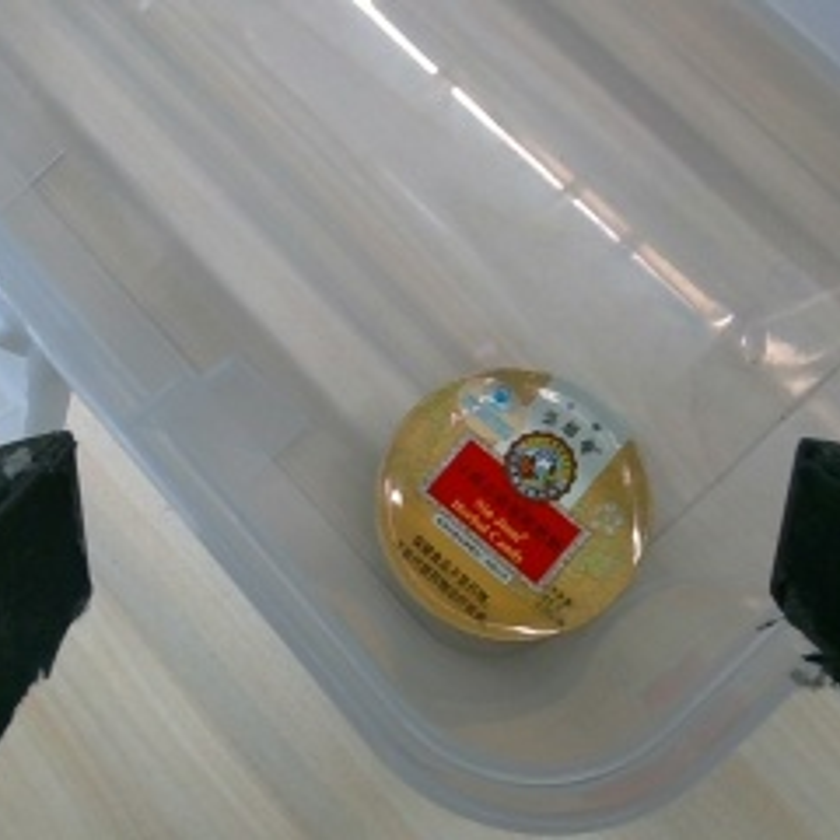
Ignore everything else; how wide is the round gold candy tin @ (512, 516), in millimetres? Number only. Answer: 67
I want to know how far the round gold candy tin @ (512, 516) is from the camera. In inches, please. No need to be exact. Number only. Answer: 8
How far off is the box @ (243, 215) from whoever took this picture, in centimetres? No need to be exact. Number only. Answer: 24
